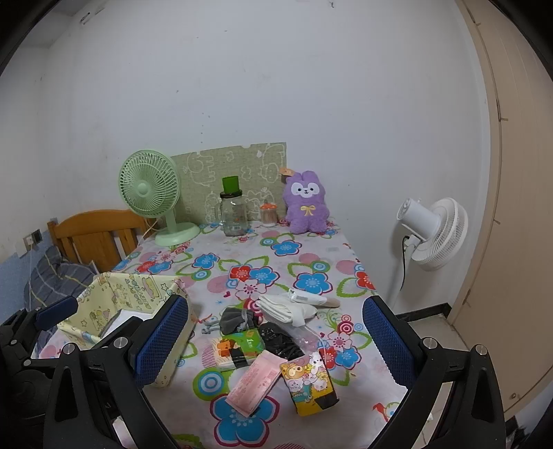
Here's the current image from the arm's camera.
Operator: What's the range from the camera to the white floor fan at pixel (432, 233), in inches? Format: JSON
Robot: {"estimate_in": 23.5}
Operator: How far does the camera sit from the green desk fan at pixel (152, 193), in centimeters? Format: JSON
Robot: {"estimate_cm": 53.7}
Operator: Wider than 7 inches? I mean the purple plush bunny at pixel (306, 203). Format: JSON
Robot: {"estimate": false}
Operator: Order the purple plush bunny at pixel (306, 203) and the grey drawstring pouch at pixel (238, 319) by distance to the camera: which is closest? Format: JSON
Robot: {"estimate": "grey drawstring pouch"}
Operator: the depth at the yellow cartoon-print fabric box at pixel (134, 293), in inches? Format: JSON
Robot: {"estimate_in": 12.6}
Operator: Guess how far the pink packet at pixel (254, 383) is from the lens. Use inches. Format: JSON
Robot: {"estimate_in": 8.6}
